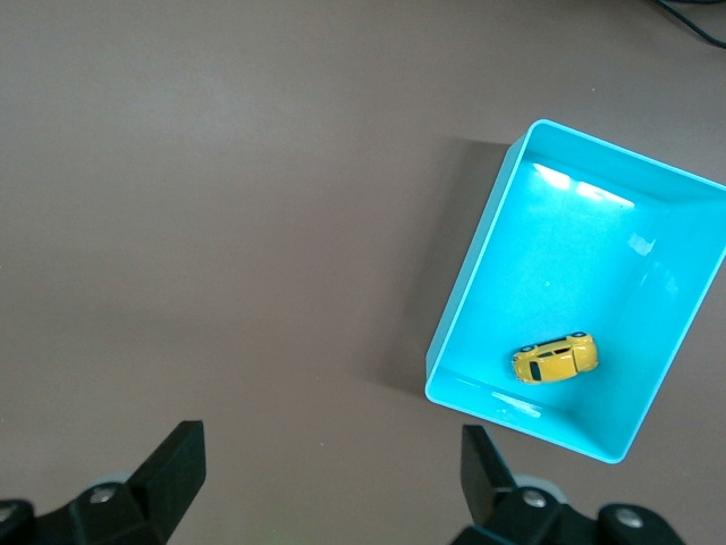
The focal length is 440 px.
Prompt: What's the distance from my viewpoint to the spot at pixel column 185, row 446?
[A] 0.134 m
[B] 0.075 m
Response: [A]

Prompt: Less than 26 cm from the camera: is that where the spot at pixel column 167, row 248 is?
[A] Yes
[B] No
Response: [B]

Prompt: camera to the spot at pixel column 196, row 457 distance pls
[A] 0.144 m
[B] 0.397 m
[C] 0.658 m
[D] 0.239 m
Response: [A]

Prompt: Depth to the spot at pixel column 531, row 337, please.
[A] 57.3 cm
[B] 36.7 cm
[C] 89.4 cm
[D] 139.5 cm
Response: [A]

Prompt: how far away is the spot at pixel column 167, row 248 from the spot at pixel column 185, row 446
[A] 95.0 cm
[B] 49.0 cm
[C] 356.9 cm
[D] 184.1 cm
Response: [B]

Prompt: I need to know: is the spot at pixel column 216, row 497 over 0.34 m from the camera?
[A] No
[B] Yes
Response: [B]

